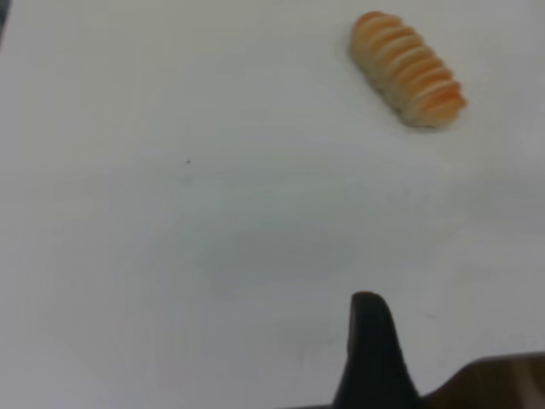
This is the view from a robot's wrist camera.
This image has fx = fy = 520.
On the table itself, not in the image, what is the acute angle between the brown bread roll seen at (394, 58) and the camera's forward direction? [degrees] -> ~25°
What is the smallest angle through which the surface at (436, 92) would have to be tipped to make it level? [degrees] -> ~19°
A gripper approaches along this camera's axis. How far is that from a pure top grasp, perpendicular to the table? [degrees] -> ~27°
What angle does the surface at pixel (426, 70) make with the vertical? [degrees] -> ~87°
